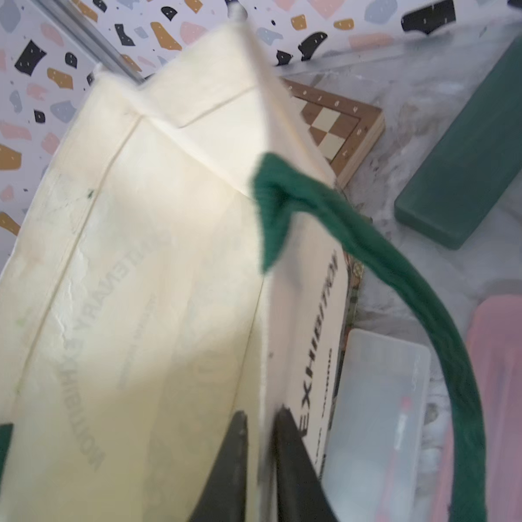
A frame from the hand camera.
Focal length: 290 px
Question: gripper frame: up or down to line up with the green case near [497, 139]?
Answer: up

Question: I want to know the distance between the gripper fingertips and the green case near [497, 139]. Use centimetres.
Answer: 31.0 centimetres

